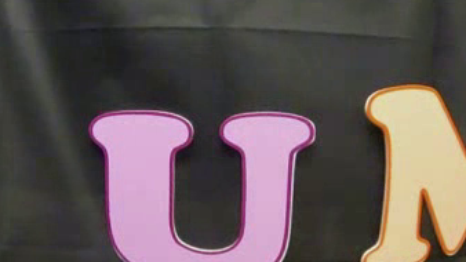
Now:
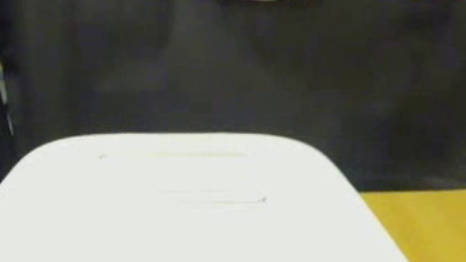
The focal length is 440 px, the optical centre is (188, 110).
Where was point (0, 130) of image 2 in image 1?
out of view
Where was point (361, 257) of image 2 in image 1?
out of view
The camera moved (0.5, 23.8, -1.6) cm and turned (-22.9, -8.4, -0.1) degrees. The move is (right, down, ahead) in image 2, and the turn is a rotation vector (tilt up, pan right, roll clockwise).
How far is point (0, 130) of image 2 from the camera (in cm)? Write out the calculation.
In image 1: out of view, so can't triangulate
Depth: about 68.6 cm
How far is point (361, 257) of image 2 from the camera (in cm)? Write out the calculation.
In image 1: out of view, so can't triangulate
Depth: about 20.0 cm
